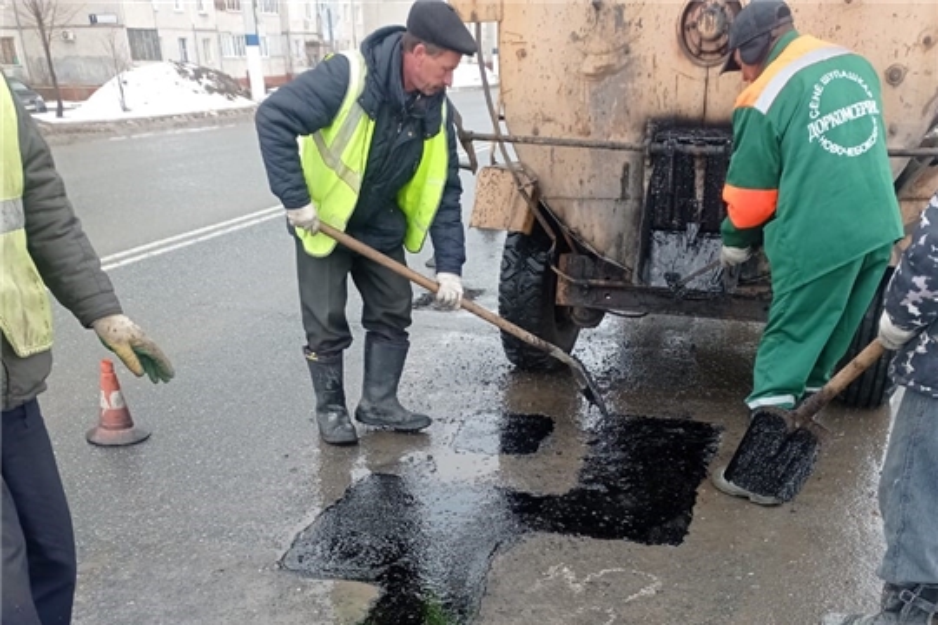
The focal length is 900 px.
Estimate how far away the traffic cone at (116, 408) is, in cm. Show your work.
Edge pixels: (101, 360), (144, 441)
Physical span ≈ 38.4 cm
Span in pixels = √((144 - 101)² + (441 - 360)²) = 92 px
Distance = focal length × physical span / span in pixels = 900 × 38.4 / 92 = 375.7 cm
